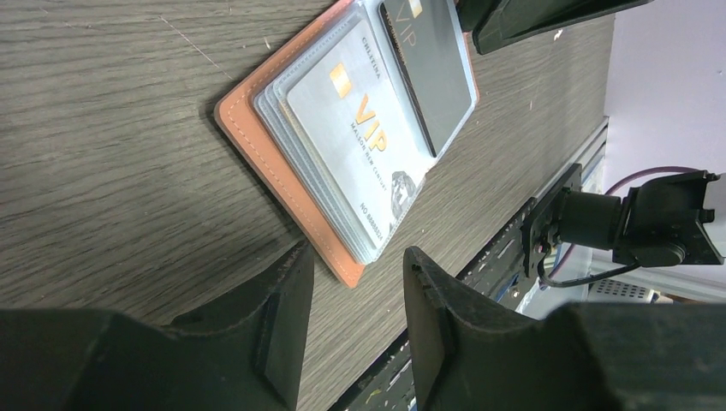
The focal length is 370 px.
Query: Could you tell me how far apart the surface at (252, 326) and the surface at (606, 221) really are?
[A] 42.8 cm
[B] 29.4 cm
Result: A
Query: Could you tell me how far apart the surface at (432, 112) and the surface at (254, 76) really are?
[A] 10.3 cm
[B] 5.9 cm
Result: A
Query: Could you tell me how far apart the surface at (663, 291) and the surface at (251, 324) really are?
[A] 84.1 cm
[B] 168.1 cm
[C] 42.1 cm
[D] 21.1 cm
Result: A
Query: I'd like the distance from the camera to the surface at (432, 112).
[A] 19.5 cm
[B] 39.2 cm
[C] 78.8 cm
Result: A
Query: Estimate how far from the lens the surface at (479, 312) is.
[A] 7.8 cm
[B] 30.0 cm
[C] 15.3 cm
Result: A
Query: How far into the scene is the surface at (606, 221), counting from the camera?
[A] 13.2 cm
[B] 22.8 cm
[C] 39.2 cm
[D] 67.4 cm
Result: C
